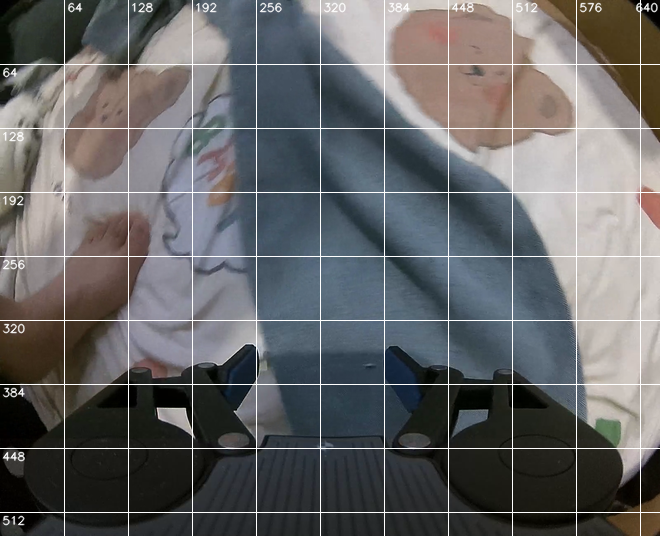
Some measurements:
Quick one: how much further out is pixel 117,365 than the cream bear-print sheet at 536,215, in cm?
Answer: 4.1
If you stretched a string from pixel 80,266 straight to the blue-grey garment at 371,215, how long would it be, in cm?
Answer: 27.7
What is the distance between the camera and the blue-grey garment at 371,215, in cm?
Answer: 20.4
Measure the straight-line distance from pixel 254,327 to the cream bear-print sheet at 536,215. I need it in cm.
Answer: 23.2
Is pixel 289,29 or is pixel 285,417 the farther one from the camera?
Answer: pixel 289,29
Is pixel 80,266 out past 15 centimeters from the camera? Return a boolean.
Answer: true
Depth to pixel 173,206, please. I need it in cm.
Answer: 24.4
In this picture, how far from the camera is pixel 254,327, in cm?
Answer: 21.3
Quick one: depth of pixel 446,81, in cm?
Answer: 21.7
